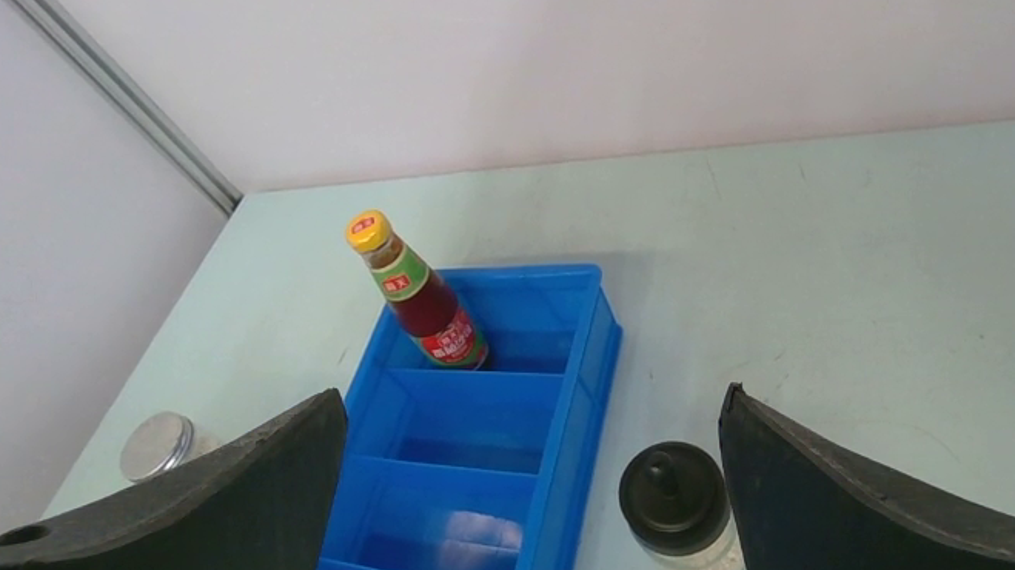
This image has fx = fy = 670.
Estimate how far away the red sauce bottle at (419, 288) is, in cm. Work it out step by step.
Actual span ≈ 4.5 cm
Endpoints: (395, 310), (438, 273)
Span in the image = √((438 - 395)² + (310 - 273)²) = 57 px
Distance = focal length · actual span / span in the image = 670 · 4.5 / 57 = 52.9 cm
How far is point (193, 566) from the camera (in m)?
0.082
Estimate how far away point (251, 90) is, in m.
0.799
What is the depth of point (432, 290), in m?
0.526
